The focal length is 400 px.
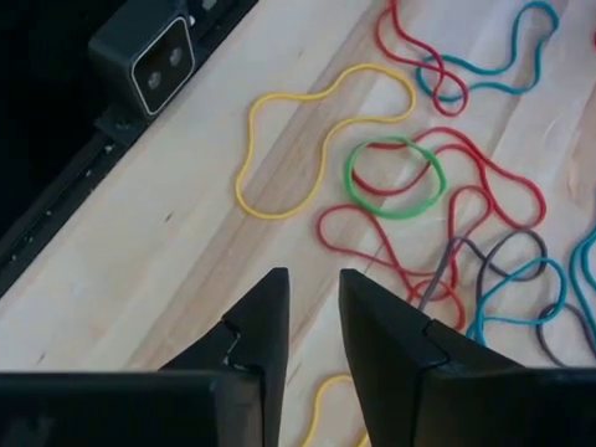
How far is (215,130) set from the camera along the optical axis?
0.24 m

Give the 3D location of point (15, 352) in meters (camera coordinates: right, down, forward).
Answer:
(-0.139, 0.063, 0.192)

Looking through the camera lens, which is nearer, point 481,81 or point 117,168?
point 117,168

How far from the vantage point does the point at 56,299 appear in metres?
0.20

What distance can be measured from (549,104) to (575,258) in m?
0.11

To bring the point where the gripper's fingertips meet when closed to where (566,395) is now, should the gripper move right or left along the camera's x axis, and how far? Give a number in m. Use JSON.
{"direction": "right", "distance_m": 0.017}

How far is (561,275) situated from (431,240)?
85 mm

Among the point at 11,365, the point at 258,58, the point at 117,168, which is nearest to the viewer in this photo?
the point at 11,365

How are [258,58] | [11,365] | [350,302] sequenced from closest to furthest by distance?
[350,302] < [11,365] < [258,58]

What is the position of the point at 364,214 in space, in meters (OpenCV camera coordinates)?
(0.039, -0.006, 0.241)

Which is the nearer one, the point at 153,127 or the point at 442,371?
the point at 442,371

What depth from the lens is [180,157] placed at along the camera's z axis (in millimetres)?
231

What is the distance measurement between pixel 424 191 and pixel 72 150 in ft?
0.68

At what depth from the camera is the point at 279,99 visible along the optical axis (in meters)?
0.25

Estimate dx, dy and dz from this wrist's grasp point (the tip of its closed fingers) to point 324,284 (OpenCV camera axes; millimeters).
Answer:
(8, 16, 116)

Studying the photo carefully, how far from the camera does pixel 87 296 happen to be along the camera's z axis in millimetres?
204

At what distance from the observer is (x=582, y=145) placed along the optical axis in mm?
282

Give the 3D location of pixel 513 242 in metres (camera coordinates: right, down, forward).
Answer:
(0.133, 0.012, 0.253)

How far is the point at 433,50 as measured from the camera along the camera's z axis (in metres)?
0.28

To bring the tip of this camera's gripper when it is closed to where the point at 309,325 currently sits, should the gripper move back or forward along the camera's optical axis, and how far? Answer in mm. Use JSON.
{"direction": "forward", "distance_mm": 109}

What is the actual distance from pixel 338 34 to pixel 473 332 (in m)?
0.21

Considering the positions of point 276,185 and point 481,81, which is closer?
point 276,185

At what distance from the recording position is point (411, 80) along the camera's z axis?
0.893ft

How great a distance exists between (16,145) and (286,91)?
0.523 ft

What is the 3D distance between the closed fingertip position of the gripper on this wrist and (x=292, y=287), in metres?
0.12

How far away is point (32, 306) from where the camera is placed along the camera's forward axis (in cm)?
19.9

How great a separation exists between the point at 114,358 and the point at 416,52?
10.46 inches
